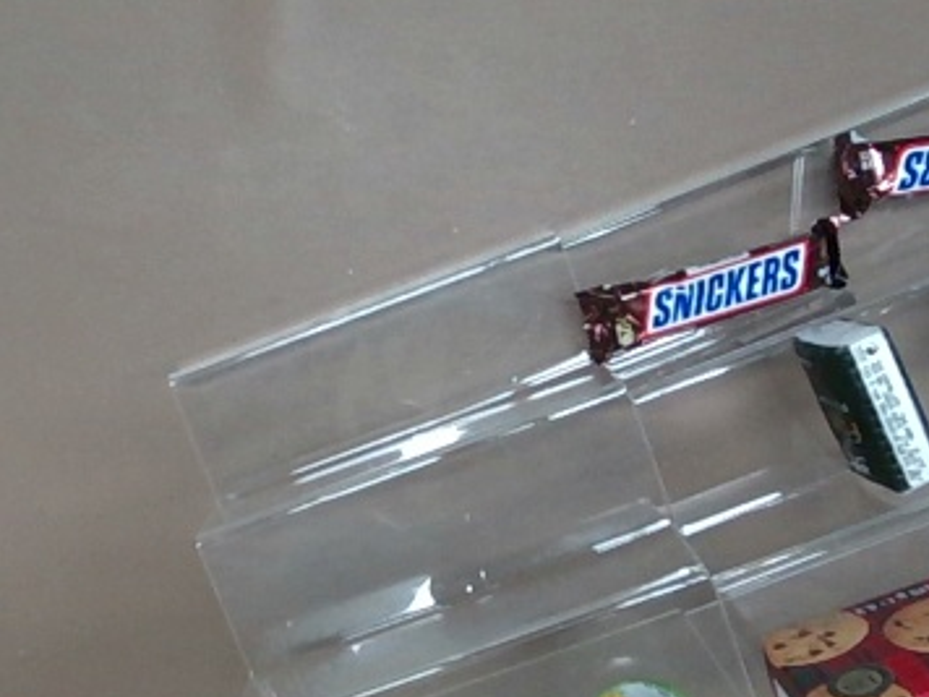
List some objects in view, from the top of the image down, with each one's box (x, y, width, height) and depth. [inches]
Snickers chocolate bar: [577, 219, 268, 144], 20.2 in
clear plastic container: [172, 238, 413, 281], 22.8 in

